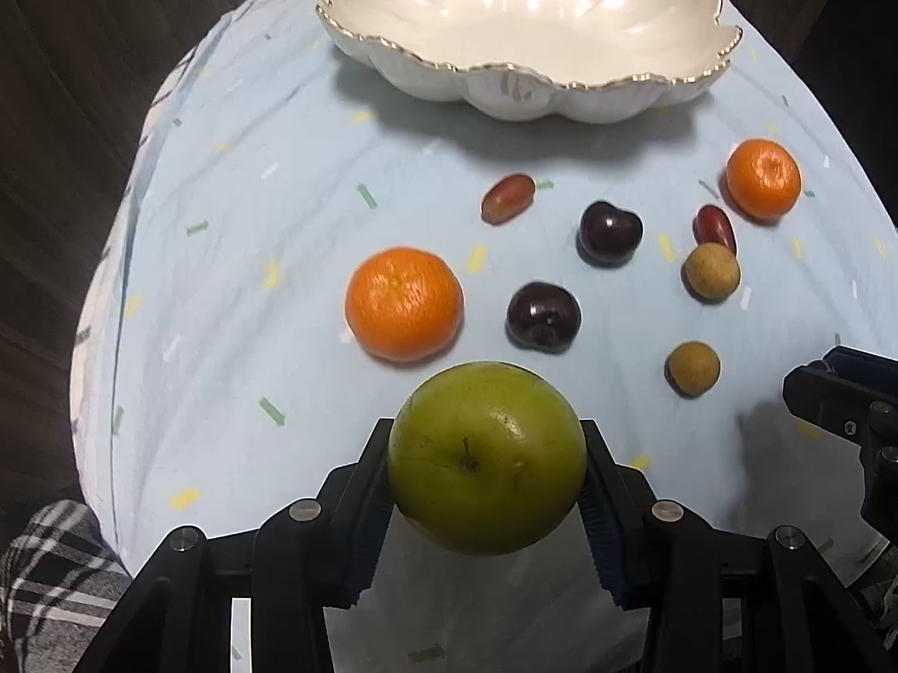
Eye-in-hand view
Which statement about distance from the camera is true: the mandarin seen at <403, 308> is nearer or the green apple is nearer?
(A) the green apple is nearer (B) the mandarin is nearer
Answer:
(A) the green apple is nearer
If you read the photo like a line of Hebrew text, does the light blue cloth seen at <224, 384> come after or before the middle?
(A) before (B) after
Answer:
(B) after
